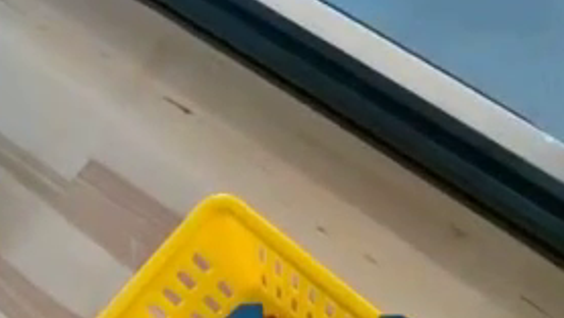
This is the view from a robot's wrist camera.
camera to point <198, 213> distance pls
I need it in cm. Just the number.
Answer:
20.0
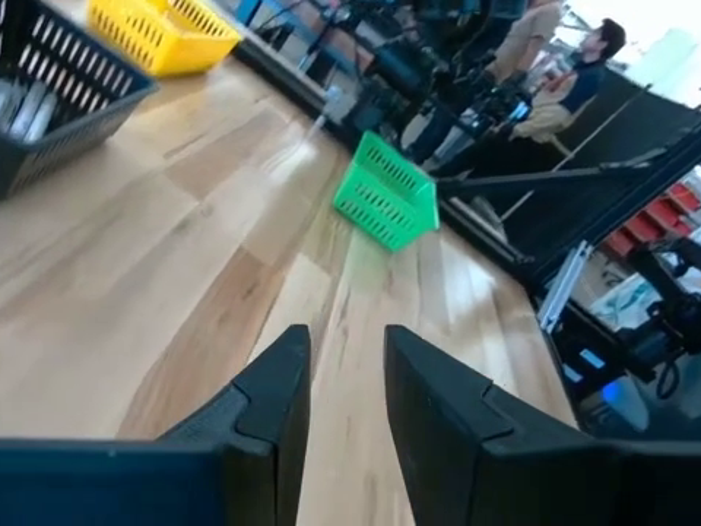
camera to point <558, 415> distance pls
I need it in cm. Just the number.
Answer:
51.4
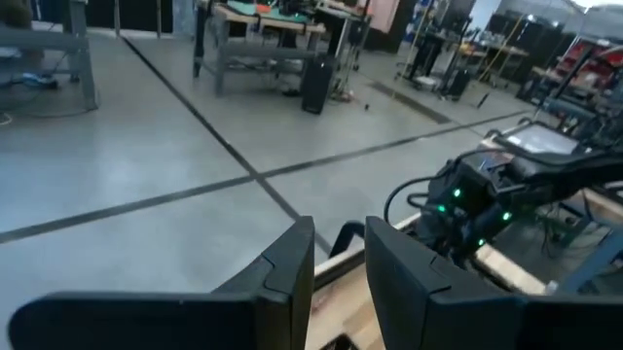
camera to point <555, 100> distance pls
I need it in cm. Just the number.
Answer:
252.7
